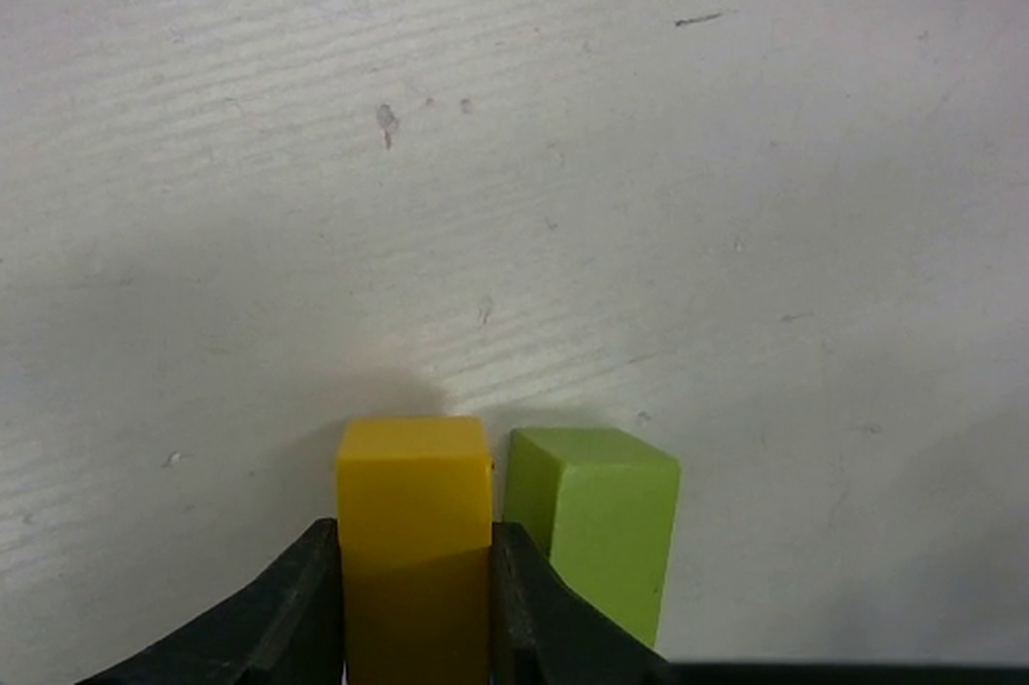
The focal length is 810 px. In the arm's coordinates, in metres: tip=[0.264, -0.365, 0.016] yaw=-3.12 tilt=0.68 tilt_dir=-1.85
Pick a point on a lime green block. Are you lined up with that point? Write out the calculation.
Lime green block: pixel (597, 523)
Where the gripper would land if it went straight down: (411, 578)
Gap right in the image ≈ 0.032 m
Gap up in the image ≈ 0.011 m
Image right, in the arm's axes = (cos(yaw), sin(yaw)) = (cos(-3.12), sin(-3.12)) = (-1.000, -0.022)
Image up, in the arm's axes = (-sin(yaw), cos(yaw)) = (0.022, -1.000)
Move = gap right * image right + gap up * image up = 0.032 * (-1.000, -0.022) + 0.011 * (0.022, -1.000) = (-0.032, -0.012) m
Target = tip + move = (0.264, -0.365) + (-0.032, -0.012) = (0.232, -0.377) m
Length of the move = sqrt((-0.032)^2 + (-0.012)^2) = 0.034 m
Lined up (within 0.02 m)? 0.034 >= 0.02, so no
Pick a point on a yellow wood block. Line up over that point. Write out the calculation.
Yellow wood block: pixel (416, 544)
Where the gripper would land if it went straight down: (411, 578)
Gap right in the image ≈ -0.003 m
Gap up in the image ≈ 0.012 m
Image right, in the arm's axes = (cos(yaw), sin(yaw)) = (cos(-3.12), sin(-3.12)) = (-1.000, -0.022)
Image up, in the arm's axes = (-sin(yaw), cos(yaw)) = (0.022, -1.000)
Move = gap right * image right + gap up * image up = -0.003 * (-1.000, -0.022) + 0.012 * (0.022, -1.000) = (0.003, -0.012) m
Target = tip + move = (0.264, -0.365) + (0.003, -0.012) = (0.267, -0.377) m
Length of the move = sqrt(0.003^2 + (-0.012)^2) = 0.012 m
Lined up to begin with (within 0.02 m)? 0.012 < 0.02, so yes
